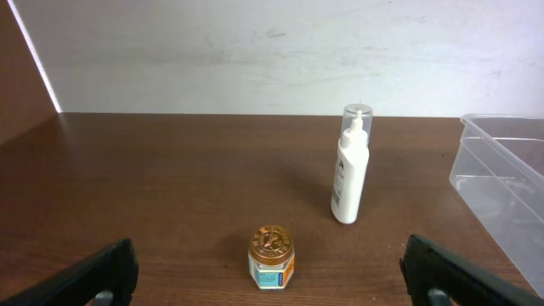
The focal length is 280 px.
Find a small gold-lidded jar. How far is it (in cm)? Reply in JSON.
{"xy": [270, 255], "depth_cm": 24.8}
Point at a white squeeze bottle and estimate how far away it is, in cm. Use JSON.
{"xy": [352, 161], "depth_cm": 29.6}
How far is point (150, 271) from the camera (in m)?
0.287
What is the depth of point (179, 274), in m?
0.284
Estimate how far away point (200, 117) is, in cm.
63.1
